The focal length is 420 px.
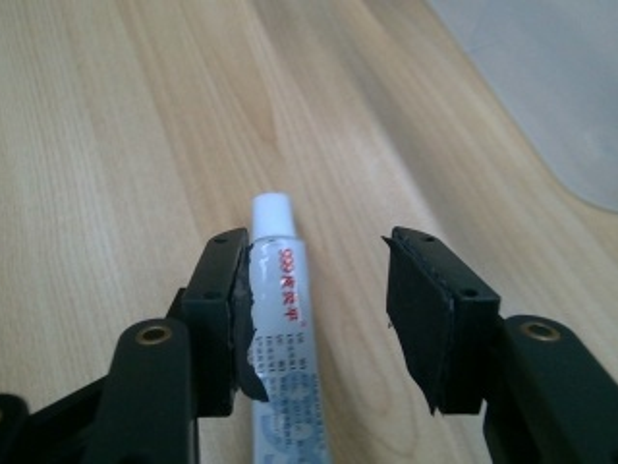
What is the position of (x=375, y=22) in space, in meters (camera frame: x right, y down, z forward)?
(0.030, -0.096, 0.193)

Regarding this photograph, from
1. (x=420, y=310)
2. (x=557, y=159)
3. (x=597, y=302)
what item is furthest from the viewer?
(x=557, y=159)

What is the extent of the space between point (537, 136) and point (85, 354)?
0.188m

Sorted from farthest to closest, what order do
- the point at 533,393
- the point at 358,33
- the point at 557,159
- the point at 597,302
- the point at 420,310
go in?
1. the point at 358,33
2. the point at 557,159
3. the point at 597,302
4. the point at 420,310
5. the point at 533,393

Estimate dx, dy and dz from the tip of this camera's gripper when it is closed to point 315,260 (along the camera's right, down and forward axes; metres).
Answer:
(0.000, 0.003, 0.037)

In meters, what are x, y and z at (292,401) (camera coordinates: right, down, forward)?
(-0.005, 0.047, 0.117)

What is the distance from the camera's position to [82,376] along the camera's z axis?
0.434ft

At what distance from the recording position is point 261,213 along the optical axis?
0.447ft

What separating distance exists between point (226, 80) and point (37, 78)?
0.083 metres

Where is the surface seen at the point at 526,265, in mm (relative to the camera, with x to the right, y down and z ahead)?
(77, 12, 153)

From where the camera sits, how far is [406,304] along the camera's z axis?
89 millimetres

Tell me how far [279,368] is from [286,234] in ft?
0.130

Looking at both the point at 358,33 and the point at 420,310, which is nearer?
the point at 420,310

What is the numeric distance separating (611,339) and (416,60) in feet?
0.423

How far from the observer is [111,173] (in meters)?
0.160

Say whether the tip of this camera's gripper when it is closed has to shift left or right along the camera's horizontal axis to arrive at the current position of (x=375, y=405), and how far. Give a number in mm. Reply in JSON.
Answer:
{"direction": "right", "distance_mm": 19}

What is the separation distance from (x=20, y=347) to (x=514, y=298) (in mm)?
169

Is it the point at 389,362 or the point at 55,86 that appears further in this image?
the point at 55,86

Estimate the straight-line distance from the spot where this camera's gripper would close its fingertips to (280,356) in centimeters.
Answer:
3.1

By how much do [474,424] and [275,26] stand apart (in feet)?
0.580

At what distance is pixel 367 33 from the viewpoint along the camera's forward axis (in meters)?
0.190

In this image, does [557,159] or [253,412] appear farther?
[557,159]

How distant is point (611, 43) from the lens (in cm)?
19.2

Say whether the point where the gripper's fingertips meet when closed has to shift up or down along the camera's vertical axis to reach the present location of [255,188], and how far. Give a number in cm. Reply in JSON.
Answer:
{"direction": "up", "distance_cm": 2.3}

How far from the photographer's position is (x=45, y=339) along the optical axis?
13.6cm

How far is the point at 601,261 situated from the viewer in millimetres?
155

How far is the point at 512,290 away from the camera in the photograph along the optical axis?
149 mm
